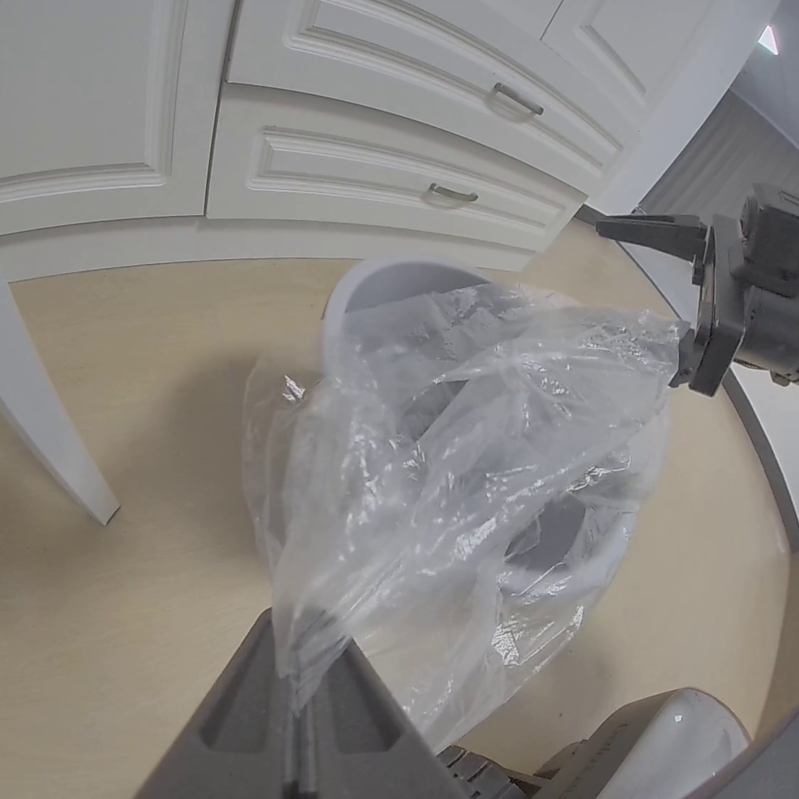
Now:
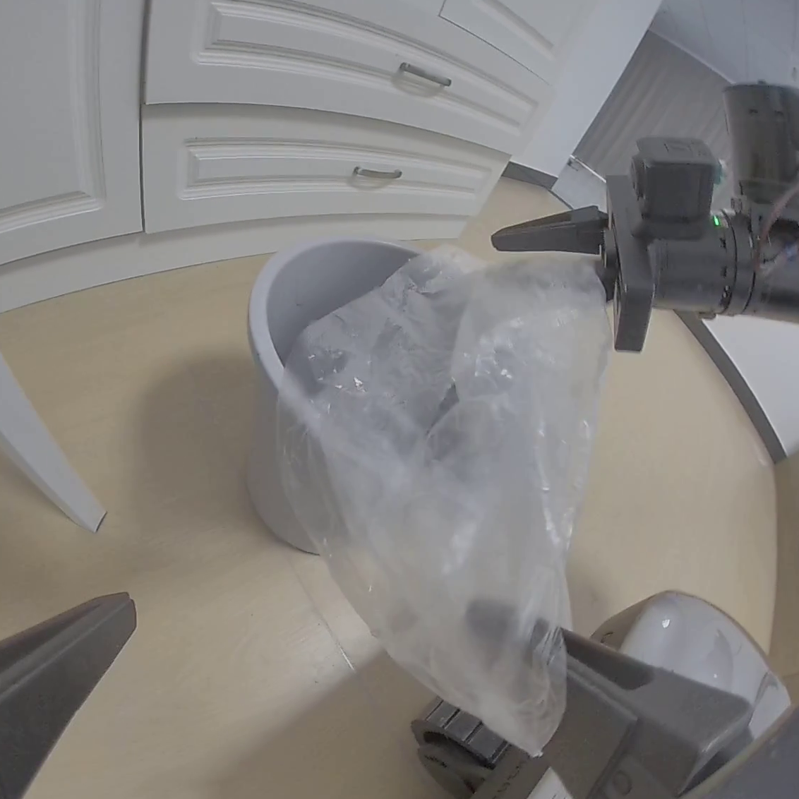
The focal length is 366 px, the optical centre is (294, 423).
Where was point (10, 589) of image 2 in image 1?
[6, 568]
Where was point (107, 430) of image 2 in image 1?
[134, 419]
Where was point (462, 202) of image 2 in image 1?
[531, 236]
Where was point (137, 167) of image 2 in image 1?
[208, 147]
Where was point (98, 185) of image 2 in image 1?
[164, 160]
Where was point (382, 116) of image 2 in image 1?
[469, 134]
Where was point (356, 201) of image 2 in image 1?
[426, 219]
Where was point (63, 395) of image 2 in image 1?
[94, 373]
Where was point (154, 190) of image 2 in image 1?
[222, 175]
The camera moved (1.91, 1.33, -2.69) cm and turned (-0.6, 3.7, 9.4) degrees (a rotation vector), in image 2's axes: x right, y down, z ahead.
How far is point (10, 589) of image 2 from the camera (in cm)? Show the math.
In image 1: (6, 568)
Lens distortion: too large to triangulate
Estimated depth ~ 28.1 cm
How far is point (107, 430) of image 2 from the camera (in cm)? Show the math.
In image 1: (134, 419)
Lens distortion: too large to triangulate
Estimated depth ~ 39.3 cm
